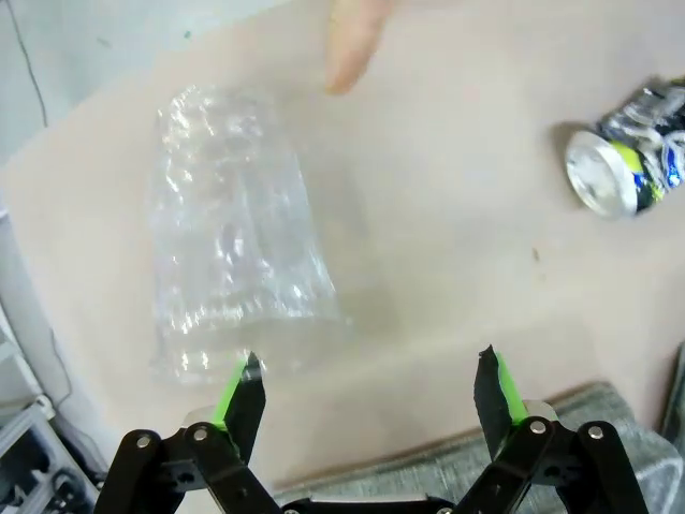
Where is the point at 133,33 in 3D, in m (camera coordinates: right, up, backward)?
(-0.660, 0.706, -0.962)

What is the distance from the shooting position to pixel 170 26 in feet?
3.153

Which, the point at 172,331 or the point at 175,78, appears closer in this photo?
the point at 175,78

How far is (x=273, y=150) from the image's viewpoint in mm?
191

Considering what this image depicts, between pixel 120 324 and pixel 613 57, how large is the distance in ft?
1.140

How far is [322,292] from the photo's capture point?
0.209 metres

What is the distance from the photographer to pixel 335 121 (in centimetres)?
18.7

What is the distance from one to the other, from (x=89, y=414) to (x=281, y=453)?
157.4 centimetres

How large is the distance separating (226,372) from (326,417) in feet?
0.225

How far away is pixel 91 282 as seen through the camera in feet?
0.688

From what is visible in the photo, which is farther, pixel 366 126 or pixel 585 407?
pixel 585 407

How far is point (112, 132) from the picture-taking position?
0.615 ft

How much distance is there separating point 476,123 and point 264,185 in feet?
0.374

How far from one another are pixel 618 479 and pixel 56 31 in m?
1.639

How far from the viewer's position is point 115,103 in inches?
7.21

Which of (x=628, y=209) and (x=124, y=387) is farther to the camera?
(x=124, y=387)

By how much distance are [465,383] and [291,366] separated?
106 millimetres

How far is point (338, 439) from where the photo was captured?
23.4 centimetres

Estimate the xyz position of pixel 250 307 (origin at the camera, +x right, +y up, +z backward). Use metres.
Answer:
(-0.051, -0.028, -0.209)

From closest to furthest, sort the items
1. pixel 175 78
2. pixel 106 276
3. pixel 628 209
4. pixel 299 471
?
pixel 628 209 → pixel 175 78 → pixel 106 276 → pixel 299 471

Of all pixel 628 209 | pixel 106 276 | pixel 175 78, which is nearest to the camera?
pixel 628 209

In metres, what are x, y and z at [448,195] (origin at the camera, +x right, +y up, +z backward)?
(0.055, 0.032, -0.196)

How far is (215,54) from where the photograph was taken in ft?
0.583
